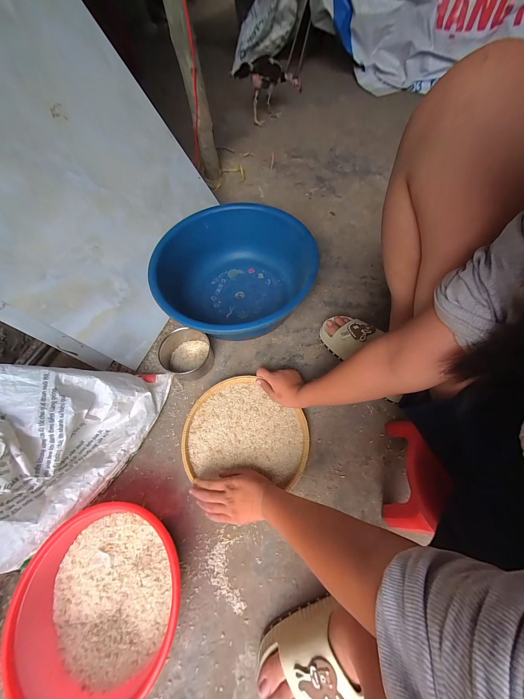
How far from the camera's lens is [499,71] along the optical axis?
0.204 meters

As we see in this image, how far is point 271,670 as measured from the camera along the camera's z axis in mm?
346

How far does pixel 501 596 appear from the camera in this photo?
13.3 cm

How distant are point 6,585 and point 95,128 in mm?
926

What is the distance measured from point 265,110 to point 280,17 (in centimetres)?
75.7

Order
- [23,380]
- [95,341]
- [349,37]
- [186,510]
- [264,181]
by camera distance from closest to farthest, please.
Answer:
[23,380], [186,510], [95,341], [264,181], [349,37]

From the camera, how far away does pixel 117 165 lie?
1.855 feet

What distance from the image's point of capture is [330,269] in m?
0.733

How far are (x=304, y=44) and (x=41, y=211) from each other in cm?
201.4

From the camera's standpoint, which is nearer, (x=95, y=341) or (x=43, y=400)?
(x=43, y=400)

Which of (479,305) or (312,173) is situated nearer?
(479,305)

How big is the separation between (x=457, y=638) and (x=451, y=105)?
40.9cm

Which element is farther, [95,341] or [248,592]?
[95,341]

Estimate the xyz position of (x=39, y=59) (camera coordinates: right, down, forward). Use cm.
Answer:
(-41.3, -53.8, 44.7)

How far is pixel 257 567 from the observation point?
0.440 meters

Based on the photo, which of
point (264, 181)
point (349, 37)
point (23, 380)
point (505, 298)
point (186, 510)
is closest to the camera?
point (505, 298)

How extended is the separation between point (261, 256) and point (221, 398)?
450mm

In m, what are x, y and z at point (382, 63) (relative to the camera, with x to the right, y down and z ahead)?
(0.645, -1.536, 1.290)

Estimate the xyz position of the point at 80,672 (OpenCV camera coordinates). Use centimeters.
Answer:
(-28.1, 49.9, 37.2)

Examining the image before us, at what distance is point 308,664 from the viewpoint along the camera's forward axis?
0.321 metres

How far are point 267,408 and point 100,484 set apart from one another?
14.43 inches

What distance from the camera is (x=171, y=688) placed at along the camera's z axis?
1.241 ft

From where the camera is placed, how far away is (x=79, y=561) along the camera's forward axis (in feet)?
1.408
